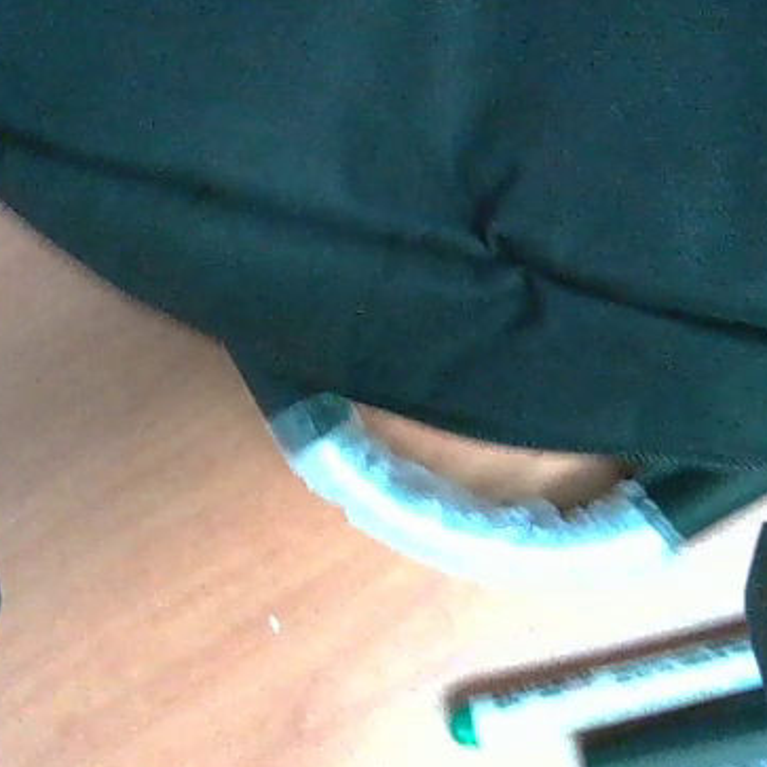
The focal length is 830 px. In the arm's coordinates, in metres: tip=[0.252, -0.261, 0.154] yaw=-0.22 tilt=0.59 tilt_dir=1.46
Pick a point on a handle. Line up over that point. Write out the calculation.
Handle: pixel (438, 506)
Going straight down, the gripper lands at: (407, 474)
Gap right in the image ≈ 0.008 m
Gap up in the image ≈ -0.008 m
Image right, in the arm's axes = (cos(yaw), sin(yaw)) = (cos(-0.22), sin(-0.22)) = (0.976, -0.218)
Image up, in the arm's axes = (-sin(yaw), cos(yaw)) = (0.218, 0.976)
Move = gap right × image right + gap up × image up = 0.008 × (0.976, -0.218) + (-0.008) × (0.218, 0.976) = (0.006, -0.010) m
Target = tip + move = (0.252, -0.261) + (0.006, -0.010) = (0.258, -0.271) m
Length of the move = √(0.006² + (-0.010)²) = 0.012 m
Lined up to begin with (within 0.02 m)? 0.012 < 0.02, so yes
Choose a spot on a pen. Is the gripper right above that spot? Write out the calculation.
Pen: pixel (607, 696)
Going straight down, the gripper lands at: (407, 474)
Gap right in the image ≈ 0.053 m
Gap up in the image ≈ -0.058 m
Image right, in the arm's axes = (cos(yaw), sin(yaw)) = (cos(-0.22), sin(-0.22)) = (0.976, -0.218)
Image up, in the arm's axes = (-sin(yaw), cos(yaw)) = (0.218, 0.976)
Move = gap right × image right + gap up × image up = 0.053 × (0.976, -0.218) + (-0.058) × (0.218, 0.976) = (0.039, -0.068) m
Target = tip + move = (0.252, -0.261) + (0.039, -0.068) = (0.291, -0.329) m
Length of the move = √(0.039² + (-0.068)²) = 0.078 m
Lined up (within 0.02 m)? 0.078 ≥ 0.02, so no
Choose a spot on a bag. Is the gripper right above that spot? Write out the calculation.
Bag: pixel (544, 79)
Going straight down, the gripper lands at: (407, 474)
Gap right in the image ≈ 0.030 m
Gap up in the image ≈ 0.082 m
Image right, in the arm's axes = (cos(yaw), sin(yaw)) = (cos(-0.22), sin(-0.22)) = (0.976, -0.218)
Image up, in the arm's axes = (-sin(yaw), cos(yaw)) = (0.218, 0.976)
Move = gap right × image right + gap up × image up = 0.030 × (0.976, -0.218) + 0.082 × (0.218, 0.976) = (0.047, 0.073) m
Target = tip + move = (0.252, -0.261) + (0.047, 0.073) = (0.299, -0.188) m
Length of the move = √(0.047² + 0.073²) = 0.087 m
Lined up (within 0.02 m)? 0.087 ≥ 0.02, so no
